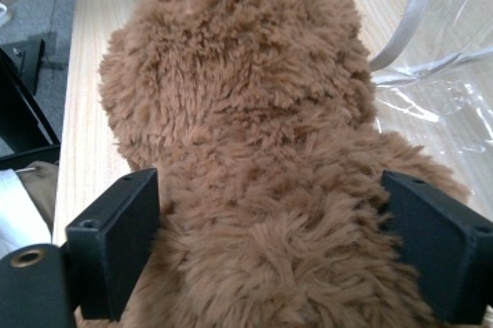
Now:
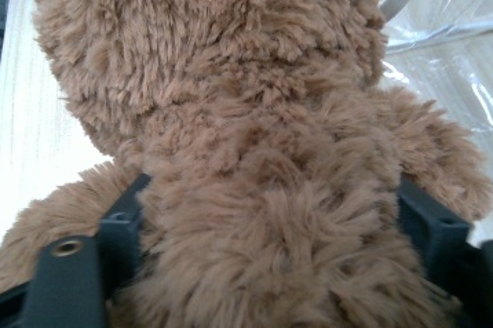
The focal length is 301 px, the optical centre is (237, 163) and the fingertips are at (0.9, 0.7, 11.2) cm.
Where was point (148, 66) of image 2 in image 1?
[178, 118]
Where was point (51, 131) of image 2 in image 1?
[104, 169]
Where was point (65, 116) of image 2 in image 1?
[116, 157]
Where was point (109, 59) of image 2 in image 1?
[150, 114]
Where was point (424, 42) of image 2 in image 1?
[433, 72]
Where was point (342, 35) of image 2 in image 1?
[329, 86]
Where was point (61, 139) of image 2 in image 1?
[112, 176]
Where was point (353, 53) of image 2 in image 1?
[341, 99]
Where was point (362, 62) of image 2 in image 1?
[351, 106]
